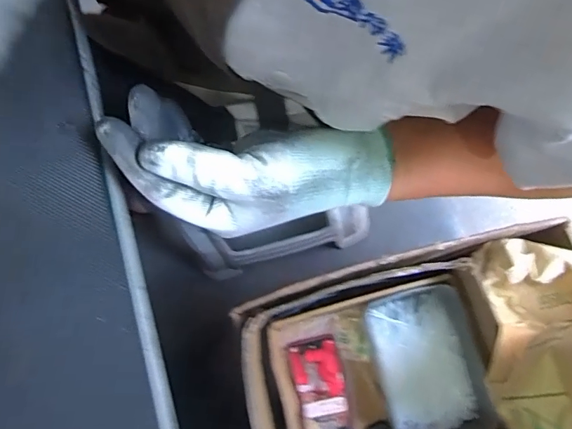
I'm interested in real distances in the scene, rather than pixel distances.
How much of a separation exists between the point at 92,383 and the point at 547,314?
0.658 m

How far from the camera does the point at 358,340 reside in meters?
0.729

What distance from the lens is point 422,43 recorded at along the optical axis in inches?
6.30

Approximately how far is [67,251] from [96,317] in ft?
0.149

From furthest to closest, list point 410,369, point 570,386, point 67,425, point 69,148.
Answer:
1. point 410,369
2. point 570,386
3. point 69,148
4. point 67,425

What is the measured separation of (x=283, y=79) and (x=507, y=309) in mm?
625

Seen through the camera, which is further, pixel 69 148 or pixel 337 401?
pixel 337 401

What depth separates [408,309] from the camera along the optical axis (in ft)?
2.373

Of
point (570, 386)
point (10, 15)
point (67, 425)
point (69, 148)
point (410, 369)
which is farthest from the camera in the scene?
point (410, 369)

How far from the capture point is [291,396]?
70.9cm

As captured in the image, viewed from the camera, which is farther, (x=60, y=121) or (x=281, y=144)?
(x=60, y=121)

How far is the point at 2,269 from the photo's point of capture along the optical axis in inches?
11.08

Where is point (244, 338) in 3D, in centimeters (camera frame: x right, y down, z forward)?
(-5.5, 16.8, 60.8)

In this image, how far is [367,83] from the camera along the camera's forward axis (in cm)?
20.5

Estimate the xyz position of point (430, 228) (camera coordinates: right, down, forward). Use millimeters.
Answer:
(321, 31, 985)

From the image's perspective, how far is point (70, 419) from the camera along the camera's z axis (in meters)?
0.255

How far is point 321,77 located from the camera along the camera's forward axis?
0.219m

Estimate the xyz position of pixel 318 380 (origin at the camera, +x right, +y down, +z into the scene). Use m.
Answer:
(0.053, 0.269, 0.724)

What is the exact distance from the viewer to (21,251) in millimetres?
282

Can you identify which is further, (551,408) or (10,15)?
(551,408)

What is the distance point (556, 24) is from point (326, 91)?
0.405 ft

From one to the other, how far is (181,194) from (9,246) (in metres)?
0.114

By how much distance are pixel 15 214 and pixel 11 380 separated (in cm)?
9.9
